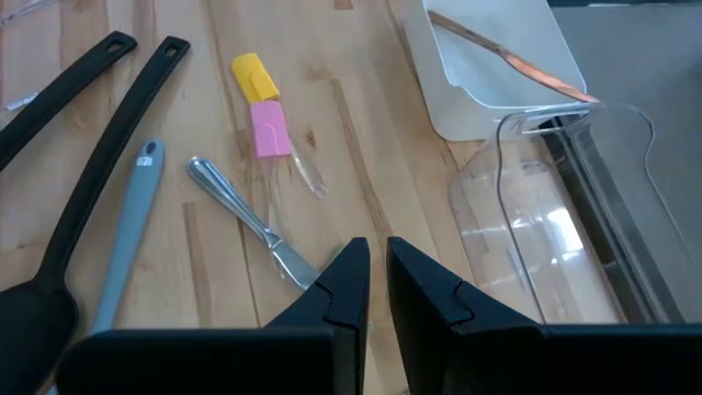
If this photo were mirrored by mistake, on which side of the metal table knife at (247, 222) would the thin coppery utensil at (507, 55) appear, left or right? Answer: left
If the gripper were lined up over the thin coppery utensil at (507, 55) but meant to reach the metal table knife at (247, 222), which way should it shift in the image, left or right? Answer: left
